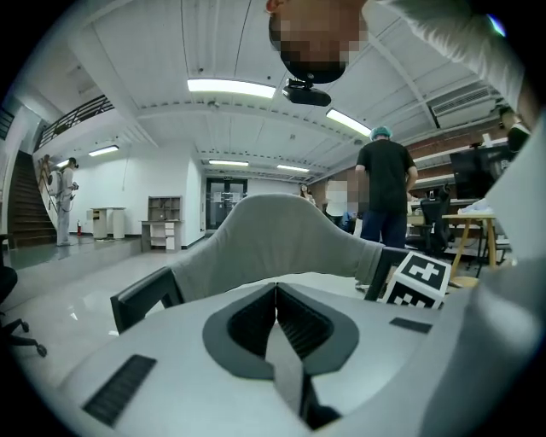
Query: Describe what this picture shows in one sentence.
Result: A fisheye view from a gripper camera shows dark gripper jaws in front of a grey chair in a bright, white-ceilinged workspace with several people, desks and a staircase.
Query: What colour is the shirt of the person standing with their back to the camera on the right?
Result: Black
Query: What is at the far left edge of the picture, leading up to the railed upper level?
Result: It is a staircase.
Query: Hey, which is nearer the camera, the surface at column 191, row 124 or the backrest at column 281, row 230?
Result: backrest at column 281, row 230
